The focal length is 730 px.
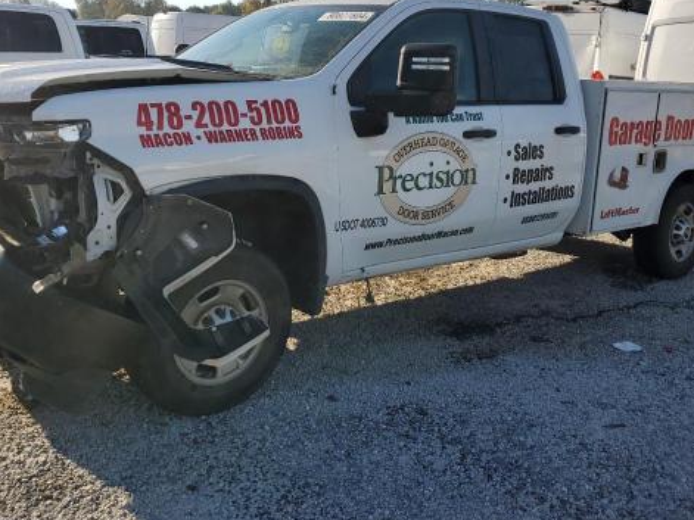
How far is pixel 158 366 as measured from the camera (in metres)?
3.25

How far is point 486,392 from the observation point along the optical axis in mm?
4000

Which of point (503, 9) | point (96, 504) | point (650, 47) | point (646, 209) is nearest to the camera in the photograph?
point (96, 504)

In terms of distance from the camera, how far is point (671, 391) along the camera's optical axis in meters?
4.14

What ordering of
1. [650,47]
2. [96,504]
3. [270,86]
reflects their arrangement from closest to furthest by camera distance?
[96,504], [270,86], [650,47]

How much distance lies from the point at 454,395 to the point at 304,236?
1.17m

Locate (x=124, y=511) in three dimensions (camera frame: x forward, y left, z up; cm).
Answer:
(285, 86, -97)

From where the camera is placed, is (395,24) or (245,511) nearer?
(245,511)

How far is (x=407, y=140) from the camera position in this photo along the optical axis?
400cm

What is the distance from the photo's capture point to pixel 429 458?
3313 mm

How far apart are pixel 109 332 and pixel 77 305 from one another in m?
0.19

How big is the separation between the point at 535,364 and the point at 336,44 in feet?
7.21

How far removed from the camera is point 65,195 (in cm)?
296

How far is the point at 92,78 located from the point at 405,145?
5.65 feet

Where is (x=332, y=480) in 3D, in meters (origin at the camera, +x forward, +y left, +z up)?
(3.12, 0.06, -0.93)

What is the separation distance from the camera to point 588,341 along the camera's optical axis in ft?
15.9

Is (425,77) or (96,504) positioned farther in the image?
(425,77)

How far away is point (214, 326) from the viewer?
334 cm

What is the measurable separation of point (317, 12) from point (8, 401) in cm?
276

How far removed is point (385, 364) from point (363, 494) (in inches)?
51.7

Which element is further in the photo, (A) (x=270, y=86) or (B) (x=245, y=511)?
(A) (x=270, y=86)

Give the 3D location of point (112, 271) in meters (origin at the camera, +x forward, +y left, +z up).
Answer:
(2.98, 0.96, -0.05)

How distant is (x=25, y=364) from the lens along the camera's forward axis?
302 cm
